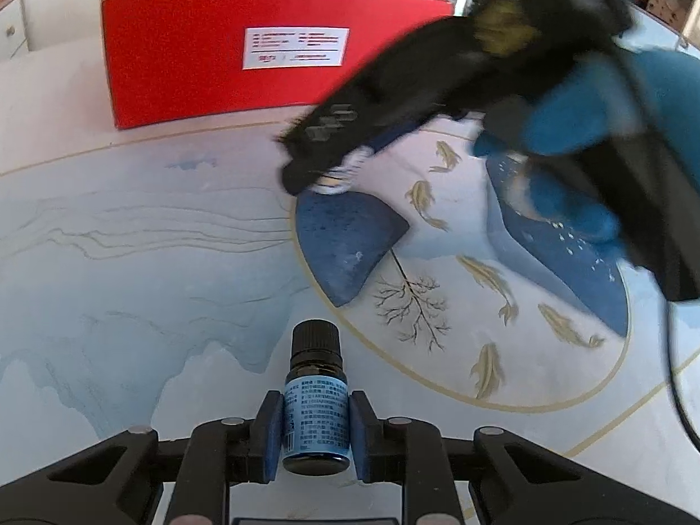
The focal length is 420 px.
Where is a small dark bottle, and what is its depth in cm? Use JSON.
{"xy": [318, 435], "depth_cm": 12.1}
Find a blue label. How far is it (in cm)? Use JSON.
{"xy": [314, 399], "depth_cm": 13.0}
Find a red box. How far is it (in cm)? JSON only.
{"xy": [196, 28], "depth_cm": 23.4}
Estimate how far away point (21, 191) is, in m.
0.23
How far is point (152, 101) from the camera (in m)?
0.27
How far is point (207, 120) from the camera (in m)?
0.30
